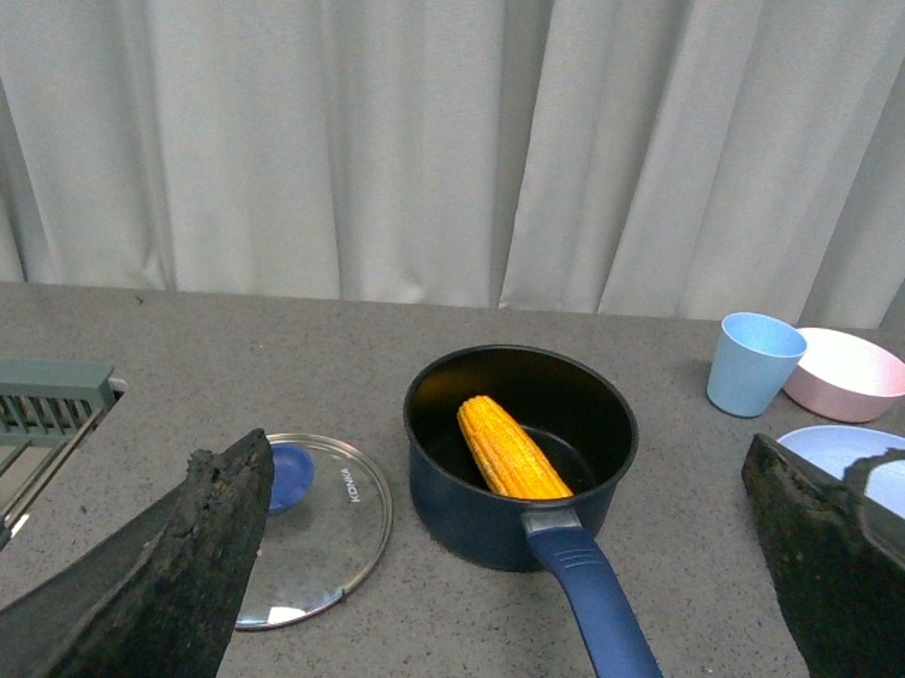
Lateral offset, tool tip to the lidless pot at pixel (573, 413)?

9.3 centimeters to the right

tcp to the lidless pot along the approach axis, how far

30.8 centimeters

